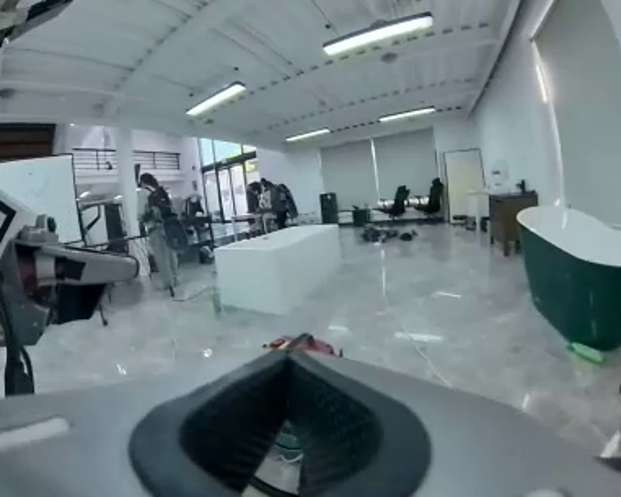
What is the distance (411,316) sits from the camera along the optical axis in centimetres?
169.7

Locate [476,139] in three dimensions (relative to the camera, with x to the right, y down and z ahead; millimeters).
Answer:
(3725, -2331, 4616)

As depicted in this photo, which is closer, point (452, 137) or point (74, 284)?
point (74, 284)

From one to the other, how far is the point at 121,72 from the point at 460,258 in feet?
15.821

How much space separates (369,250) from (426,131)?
3.172 m

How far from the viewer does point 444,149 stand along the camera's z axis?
15.942 ft

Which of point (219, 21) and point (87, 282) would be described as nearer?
point (87, 282)

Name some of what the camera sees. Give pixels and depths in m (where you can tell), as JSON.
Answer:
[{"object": "white block", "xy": [279, 266], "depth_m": 1.976}, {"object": "green bathtub", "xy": [590, 279]}]

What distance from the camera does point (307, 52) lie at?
109.24 inches

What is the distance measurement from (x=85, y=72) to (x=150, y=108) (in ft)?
4.545

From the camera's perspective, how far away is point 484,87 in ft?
11.870

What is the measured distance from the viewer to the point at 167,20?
5.313 ft

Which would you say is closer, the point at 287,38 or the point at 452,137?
the point at 287,38

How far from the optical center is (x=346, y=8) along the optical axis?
1.984 meters

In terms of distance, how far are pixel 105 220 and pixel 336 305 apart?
4040 millimetres

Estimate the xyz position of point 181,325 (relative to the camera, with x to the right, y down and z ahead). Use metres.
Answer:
(-1.105, 0.685, 1.939)

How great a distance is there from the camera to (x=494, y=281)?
1.954 meters

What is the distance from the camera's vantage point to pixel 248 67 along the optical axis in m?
2.895
